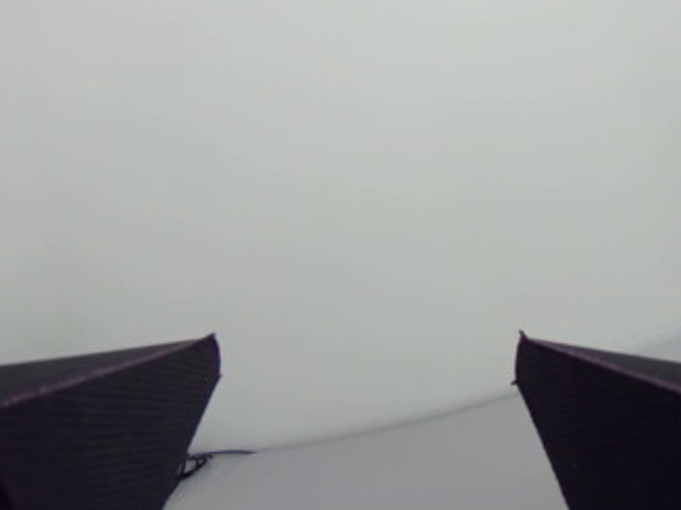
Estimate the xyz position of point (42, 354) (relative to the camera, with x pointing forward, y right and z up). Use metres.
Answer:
(0.843, -0.631, -0.219)

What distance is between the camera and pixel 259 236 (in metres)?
0.774

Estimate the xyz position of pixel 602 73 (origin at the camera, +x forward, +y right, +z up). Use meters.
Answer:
(0.692, 0.459, 0.314)

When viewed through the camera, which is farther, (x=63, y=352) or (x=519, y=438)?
(x=63, y=352)

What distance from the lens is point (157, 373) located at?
0.260 ft

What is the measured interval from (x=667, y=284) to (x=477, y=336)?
0.381 metres

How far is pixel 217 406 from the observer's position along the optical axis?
2.670 feet

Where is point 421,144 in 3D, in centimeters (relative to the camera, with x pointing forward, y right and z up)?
(73.6, 13.0, 17.7)

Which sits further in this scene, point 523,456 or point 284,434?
point 284,434

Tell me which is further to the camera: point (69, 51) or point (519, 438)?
point (69, 51)

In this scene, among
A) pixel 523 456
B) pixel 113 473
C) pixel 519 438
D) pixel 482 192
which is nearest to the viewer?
pixel 113 473

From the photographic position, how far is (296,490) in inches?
25.56

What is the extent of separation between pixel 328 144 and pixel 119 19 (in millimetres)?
487

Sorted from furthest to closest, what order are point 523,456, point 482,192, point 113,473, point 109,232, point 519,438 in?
point 109,232
point 482,192
point 519,438
point 523,456
point 113,473

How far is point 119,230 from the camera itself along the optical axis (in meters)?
0.796

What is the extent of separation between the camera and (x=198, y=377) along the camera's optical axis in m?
0.095

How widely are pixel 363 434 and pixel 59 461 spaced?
2.601 ft

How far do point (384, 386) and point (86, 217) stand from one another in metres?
0.625

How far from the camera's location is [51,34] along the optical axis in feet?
2.520

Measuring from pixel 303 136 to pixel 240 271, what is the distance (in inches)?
9.76

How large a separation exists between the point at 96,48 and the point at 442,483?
94.6 centimetres

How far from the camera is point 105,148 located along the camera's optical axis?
0.782m

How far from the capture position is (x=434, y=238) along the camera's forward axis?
29.54 inches
